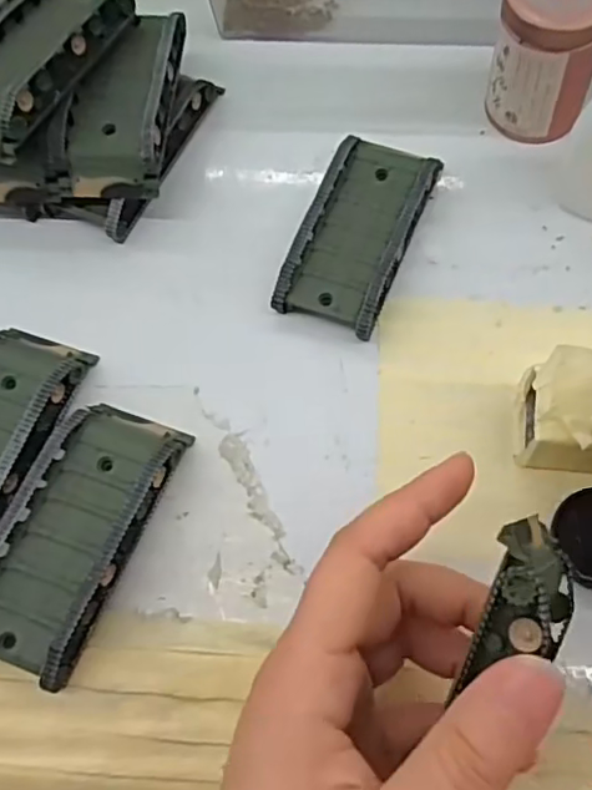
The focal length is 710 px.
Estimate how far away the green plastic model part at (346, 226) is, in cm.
30.6
